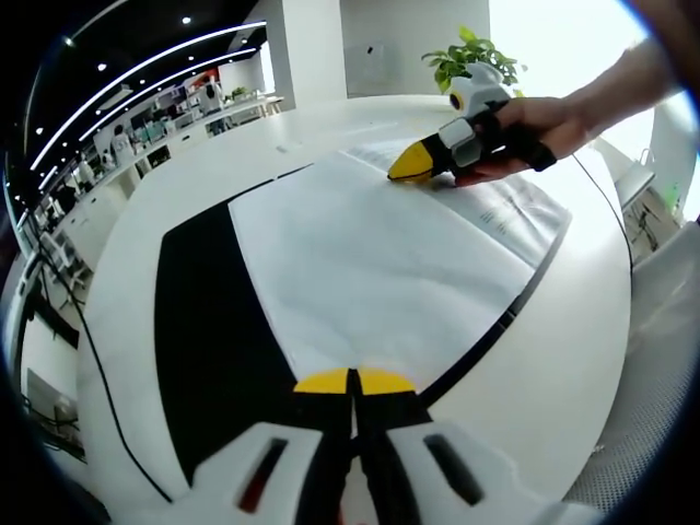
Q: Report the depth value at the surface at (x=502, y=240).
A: Roughly 17.6 centimeters.
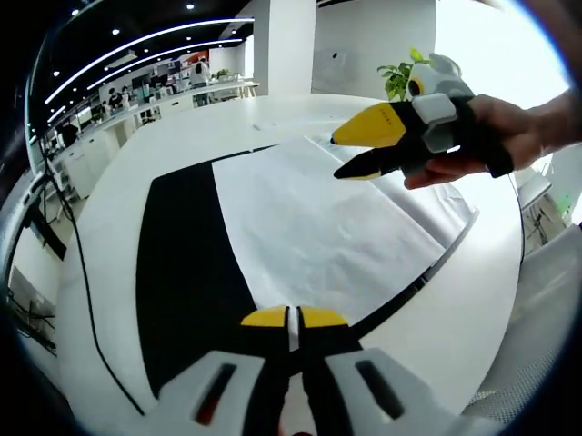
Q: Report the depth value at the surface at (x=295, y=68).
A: Roughly 219.4 centimeters.
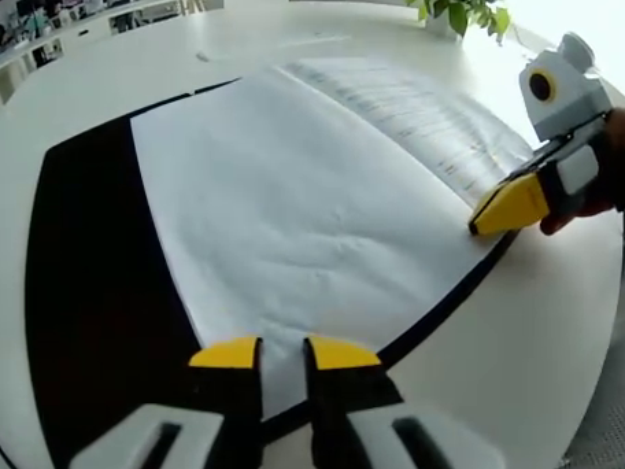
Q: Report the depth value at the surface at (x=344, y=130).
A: Roughly 22.7 centimeters.
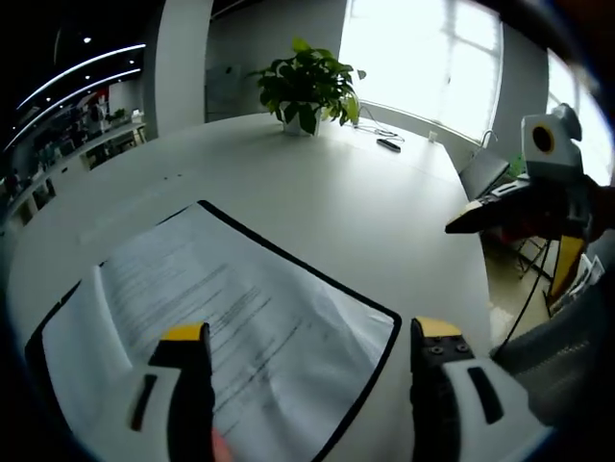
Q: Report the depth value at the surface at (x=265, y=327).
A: Roughly 14.6 centimeters.
